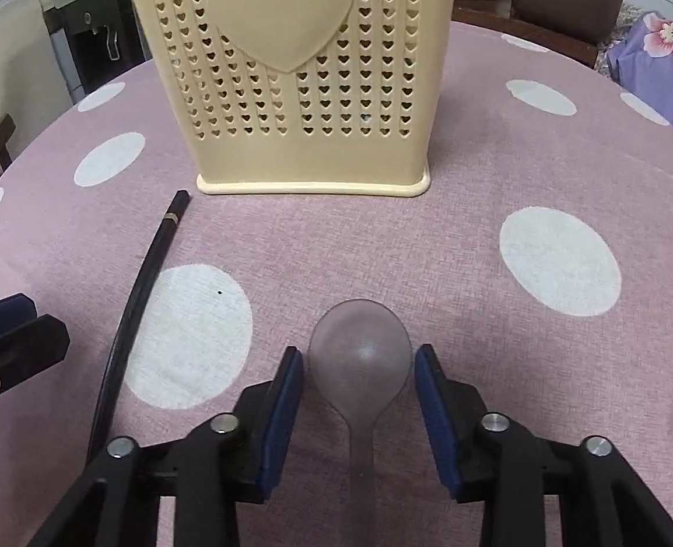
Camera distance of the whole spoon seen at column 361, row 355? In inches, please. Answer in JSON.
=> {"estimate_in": 4.7}
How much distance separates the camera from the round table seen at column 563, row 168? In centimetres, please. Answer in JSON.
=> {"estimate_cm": 19.3}
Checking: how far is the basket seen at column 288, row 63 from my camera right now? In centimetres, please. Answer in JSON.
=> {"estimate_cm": 12.7}
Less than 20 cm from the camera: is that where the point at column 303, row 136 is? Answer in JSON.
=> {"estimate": true}
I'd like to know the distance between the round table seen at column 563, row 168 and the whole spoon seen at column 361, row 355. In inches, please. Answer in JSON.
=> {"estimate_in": 7.2}
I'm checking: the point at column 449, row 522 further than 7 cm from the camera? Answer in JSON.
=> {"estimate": true}
